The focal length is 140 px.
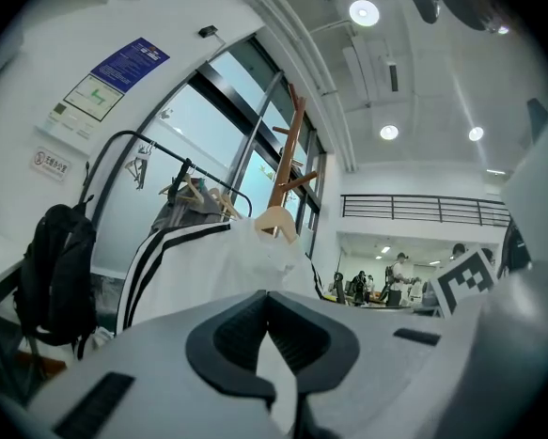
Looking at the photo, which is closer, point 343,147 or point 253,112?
point 253,112

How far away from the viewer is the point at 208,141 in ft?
4.018

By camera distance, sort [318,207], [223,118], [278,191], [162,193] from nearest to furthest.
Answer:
[278,191]
[162,193]
[223,118]
[318,207]

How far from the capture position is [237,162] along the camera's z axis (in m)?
1.445

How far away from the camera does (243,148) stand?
150.6 cm

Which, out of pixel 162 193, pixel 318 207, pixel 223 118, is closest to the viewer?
pixel 162 193

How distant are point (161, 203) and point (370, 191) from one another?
5.665 metres

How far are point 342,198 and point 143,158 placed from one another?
5.373 m

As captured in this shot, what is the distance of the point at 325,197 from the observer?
3868mm

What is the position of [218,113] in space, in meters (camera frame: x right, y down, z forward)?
(-0.591, -1.167, 1.273)

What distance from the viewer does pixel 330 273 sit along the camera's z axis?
13.231ft

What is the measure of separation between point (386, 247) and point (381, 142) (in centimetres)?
404.5

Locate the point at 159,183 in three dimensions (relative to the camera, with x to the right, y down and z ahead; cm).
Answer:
(-86.6, -27.8, 87.6)

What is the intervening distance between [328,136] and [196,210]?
4182mm

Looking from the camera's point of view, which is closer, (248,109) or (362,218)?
(248,109)

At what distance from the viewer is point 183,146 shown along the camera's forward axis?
1.025m

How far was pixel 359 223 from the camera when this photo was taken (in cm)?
432.2

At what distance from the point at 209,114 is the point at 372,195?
5.169m

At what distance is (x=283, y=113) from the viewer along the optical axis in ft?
7.713

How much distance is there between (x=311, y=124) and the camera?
3336mm

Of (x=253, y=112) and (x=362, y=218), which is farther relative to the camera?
(x=362, y=218)

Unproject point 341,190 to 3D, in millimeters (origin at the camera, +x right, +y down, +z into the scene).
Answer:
(2524, -1091, 4985)

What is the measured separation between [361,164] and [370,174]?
1.970 ft
